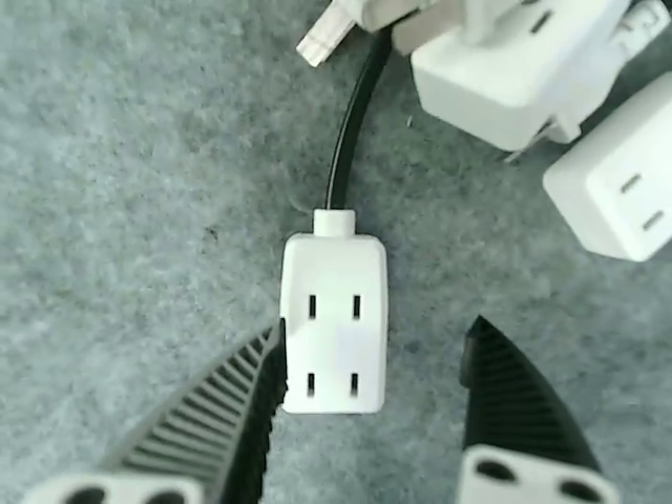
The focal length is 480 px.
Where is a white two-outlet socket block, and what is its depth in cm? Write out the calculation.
Location: (334, 268)
Edges: (334, 210), (334, 413)
Apparent span = 413 − 210 = 203 px
Physical span ≈ 5.2 cm
Distance = focal length × physical span ÷ apparent span = 480 × 5.2 ÷ 203 = 12.3 cm
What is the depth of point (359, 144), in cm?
11.1
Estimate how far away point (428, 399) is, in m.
0.135
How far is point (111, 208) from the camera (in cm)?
11.5
